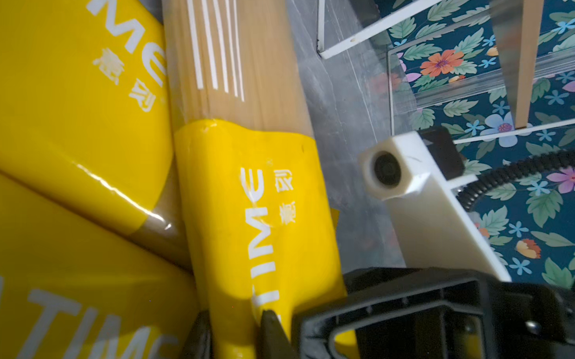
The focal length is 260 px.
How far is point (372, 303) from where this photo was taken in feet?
0.390

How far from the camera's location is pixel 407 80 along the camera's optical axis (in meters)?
0.793

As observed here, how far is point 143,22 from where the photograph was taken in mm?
91

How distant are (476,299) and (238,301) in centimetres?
10.2

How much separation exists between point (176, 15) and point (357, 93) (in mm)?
319

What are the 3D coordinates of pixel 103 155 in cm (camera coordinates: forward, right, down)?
(7.1, -5.6, -0.7)

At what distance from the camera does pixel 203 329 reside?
0.255 feet

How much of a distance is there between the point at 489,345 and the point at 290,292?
82mm

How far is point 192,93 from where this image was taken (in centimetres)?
8.8

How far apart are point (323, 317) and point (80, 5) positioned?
0.134 meters

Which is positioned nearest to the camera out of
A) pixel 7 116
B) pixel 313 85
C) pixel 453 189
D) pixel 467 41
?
pixel 7 116

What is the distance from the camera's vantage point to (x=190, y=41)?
91mm

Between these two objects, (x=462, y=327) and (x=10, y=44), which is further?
(x=462, y=327)

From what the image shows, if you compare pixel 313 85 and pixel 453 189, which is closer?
pixel 453 189

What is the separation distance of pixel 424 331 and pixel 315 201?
2.84 inches

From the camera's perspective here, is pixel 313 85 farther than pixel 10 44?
Yes

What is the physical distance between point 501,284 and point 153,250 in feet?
0.488

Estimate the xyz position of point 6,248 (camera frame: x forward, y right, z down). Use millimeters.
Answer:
(51, -67, 15)

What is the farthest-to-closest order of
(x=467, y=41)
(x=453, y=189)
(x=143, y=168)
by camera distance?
(x=467, y=41)
(x=453, y=189)
(x=143, y=168)

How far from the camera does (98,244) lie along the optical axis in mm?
71

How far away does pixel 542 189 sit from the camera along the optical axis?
26.93 inches

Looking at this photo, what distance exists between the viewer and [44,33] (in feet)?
0.197

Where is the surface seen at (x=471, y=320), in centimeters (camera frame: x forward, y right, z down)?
(12.4, 7.3, 5.3)
